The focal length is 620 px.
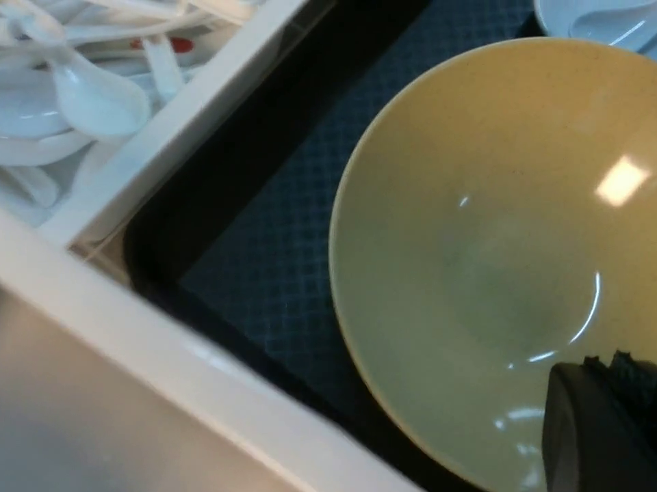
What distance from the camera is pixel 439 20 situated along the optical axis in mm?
417

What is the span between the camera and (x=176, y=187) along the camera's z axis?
378 millimetres

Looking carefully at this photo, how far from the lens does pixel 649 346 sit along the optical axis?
0.32 metres

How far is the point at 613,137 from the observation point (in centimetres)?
33.7

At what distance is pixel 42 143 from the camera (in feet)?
1.15

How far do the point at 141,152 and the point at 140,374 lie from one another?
0.393 feet

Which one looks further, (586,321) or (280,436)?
(586,321)

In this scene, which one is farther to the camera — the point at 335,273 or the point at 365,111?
the point at 365,111

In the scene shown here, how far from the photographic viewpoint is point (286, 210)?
1.234ft

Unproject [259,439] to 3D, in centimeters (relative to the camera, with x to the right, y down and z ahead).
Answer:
(-2.2, 6.2, 19.9)

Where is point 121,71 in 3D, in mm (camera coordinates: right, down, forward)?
(-118, -100, 365)

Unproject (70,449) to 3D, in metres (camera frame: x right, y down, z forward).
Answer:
(-0.136, 0.108, 0.336)

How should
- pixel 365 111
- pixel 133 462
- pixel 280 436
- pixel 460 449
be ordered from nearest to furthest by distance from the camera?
pixel 280 436
pixel 460 449
pixel 133 462
pixel 365 111

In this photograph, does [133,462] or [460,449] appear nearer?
[460,449]

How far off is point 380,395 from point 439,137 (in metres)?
0.14

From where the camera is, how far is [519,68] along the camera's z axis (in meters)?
0.32

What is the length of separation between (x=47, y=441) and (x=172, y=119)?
0.18m

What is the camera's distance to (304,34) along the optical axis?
16.26 inches

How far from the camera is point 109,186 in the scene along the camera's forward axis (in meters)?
0.28

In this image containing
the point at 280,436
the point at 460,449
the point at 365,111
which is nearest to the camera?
the point at 280,436

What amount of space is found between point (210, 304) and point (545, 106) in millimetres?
218

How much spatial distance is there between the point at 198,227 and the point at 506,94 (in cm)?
19.2

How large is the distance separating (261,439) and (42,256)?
0.10 meters
